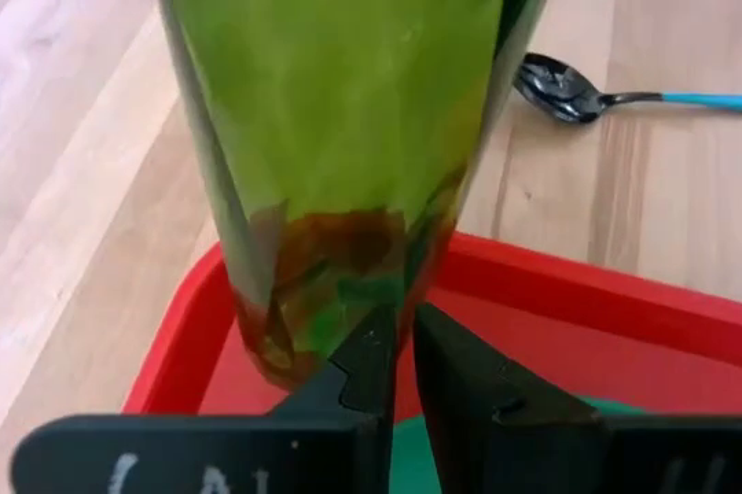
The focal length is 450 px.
Input: If the image were flipped so that left becomes right, which side of the cup near (346,91) would the spoon near (554,87) be on, right or left?
Output: left
Input: Does moving the cup near (346,91) leftward, as the camera sees it, eat into the gap between it and the spoon near (554,87)?
Output: no
Input: If this photo were rotated a quarter turn anticlockwise, which part would the red tray near (651,345) end up in, bottom or top?
Output: top
Input: If a fog effect that thickens with distance were added to this image, which of the spoon near (554,87) or the cup near (346,91) would stay more clearly visible?
Output: the cup
